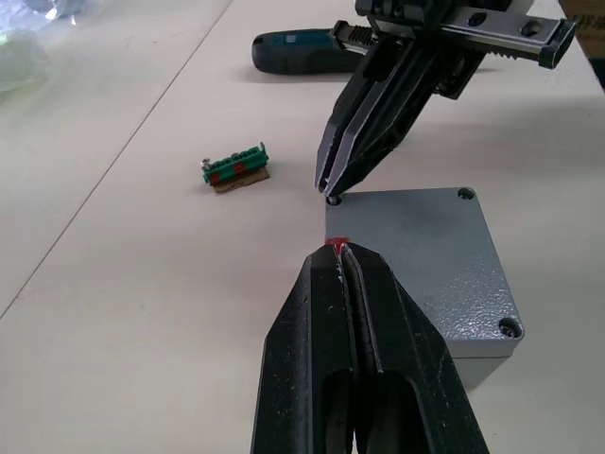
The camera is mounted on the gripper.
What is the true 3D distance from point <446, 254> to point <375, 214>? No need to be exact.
The distance separating point <446, 254> and point <375, 214> is roughly 0.04 meters.
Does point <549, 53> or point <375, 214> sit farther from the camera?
Comparing point <375, 214> and point <549, 53>, the more distant object is point <375, 214>.
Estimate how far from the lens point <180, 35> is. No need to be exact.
The distance from the camera to point <180, 35> is 0.44 meters.
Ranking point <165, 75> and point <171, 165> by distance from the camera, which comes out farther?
Comparing point <165, 75> with point <171, 165>, the object at greater depth is point <165, 75>.
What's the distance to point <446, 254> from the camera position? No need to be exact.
The range from the camera to point <446, 254> is 0.16 meters.
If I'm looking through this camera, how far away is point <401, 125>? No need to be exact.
The image puts point <401, 125> at a depth of 0.16 meters.
